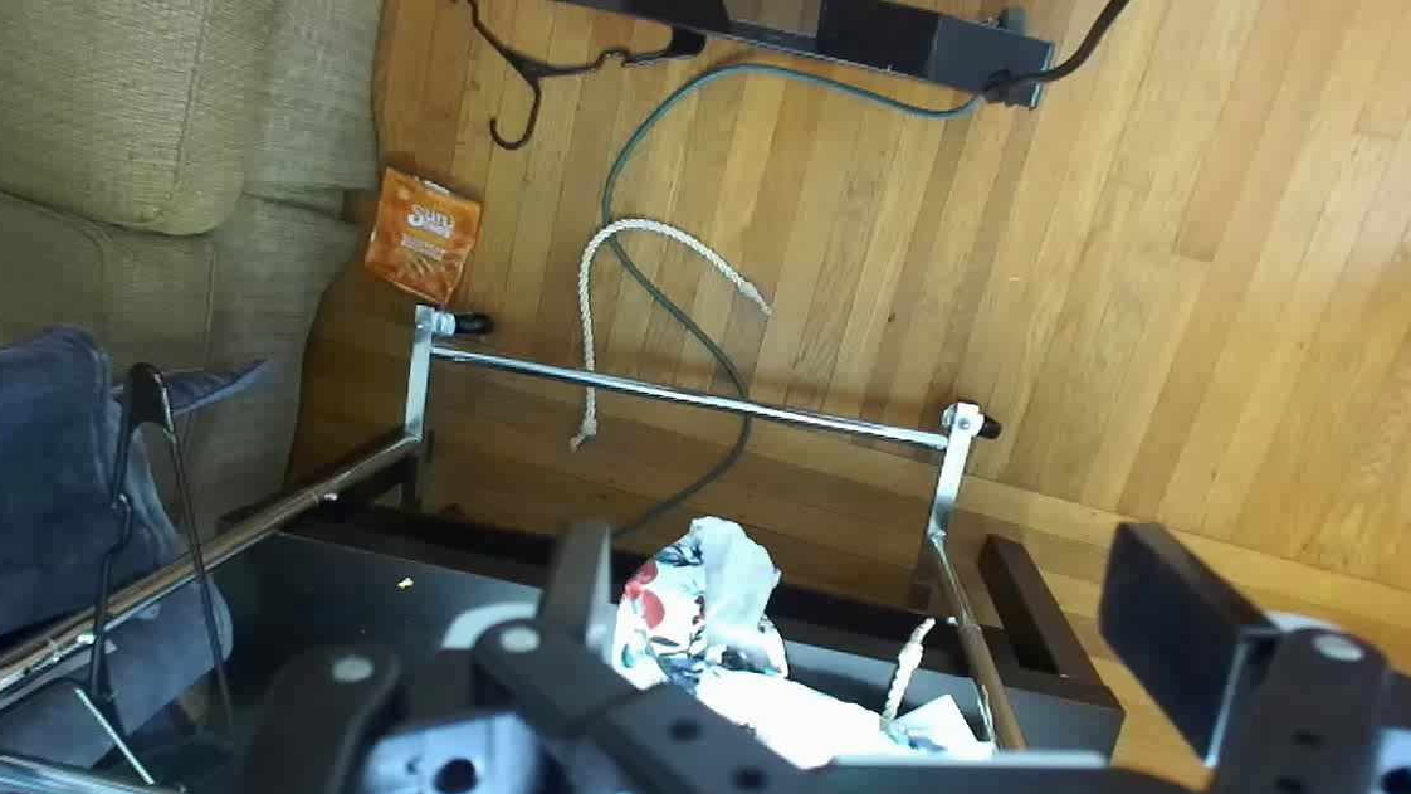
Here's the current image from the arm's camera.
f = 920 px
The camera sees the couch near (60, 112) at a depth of 0.84 m.
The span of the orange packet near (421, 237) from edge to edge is 0.14 m.
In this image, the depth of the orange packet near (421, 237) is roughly 1.28 m.
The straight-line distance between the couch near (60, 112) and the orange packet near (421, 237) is 0.49 m.
